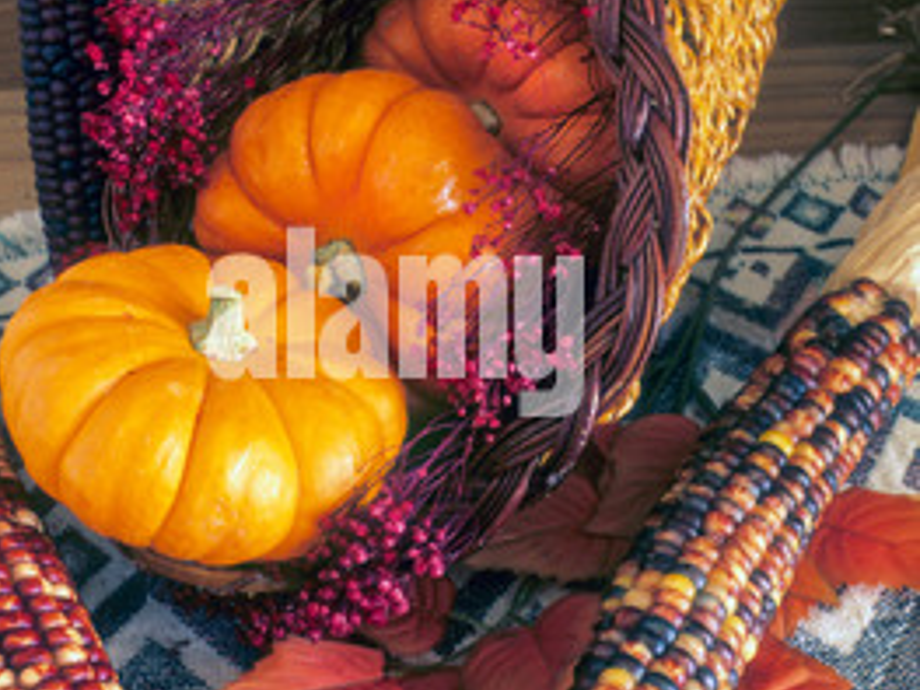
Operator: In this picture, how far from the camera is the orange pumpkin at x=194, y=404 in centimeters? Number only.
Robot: 48.3
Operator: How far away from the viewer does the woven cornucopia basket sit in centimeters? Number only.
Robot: 47.7
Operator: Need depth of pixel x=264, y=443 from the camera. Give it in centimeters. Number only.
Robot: 48.2
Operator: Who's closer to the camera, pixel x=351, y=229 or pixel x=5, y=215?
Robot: pixel x=351, y=229
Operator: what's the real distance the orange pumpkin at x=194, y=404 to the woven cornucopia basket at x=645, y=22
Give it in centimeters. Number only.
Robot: 12.9
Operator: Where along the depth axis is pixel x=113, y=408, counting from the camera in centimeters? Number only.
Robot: 47.9
